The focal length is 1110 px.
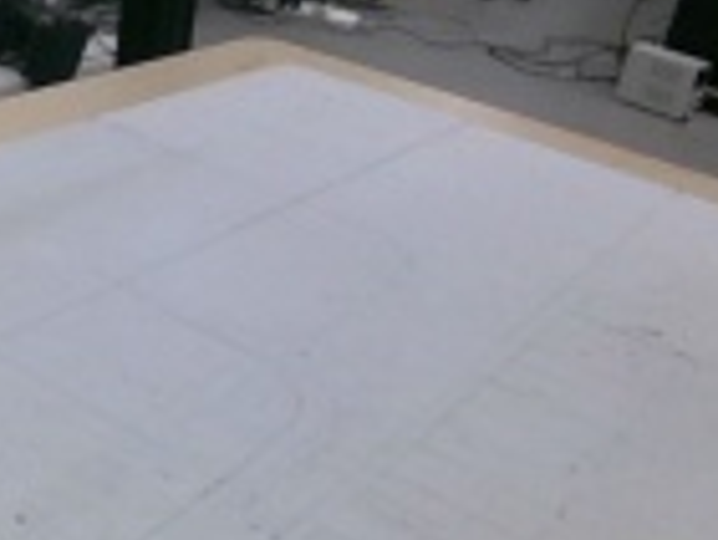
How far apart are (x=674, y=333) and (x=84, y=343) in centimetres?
25.6

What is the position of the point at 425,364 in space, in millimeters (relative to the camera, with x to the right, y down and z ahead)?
(23, 36, 428)

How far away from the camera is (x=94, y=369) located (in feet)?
1.225

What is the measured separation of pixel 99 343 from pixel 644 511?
19.0cm

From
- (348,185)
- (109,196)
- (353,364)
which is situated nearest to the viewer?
(353,364)

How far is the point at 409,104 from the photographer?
763 millimetres

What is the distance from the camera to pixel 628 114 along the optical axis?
11.108ft

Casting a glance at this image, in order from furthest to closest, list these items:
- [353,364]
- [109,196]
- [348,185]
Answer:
1. [348,185]
2. [109,196]
3. [353,364]

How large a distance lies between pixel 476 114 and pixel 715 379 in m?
0.344

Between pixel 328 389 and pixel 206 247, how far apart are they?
11.7 cm

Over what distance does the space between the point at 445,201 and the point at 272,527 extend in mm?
308

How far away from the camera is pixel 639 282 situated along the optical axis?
0.547m

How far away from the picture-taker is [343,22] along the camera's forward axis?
141.21 inches

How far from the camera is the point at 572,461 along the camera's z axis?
388 millimetres

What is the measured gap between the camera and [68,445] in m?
0.329

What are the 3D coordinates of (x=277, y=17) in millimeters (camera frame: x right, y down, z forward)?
(-269, -794, 3542)

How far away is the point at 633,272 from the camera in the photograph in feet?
1.833

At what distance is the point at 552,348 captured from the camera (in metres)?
0.463

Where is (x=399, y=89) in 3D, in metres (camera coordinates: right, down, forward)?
(0.024, -0.125, 0.795)

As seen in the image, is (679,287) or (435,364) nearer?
(435,364)

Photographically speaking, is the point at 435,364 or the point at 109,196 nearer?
the point at 435,364

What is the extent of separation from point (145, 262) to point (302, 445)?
0.136 m
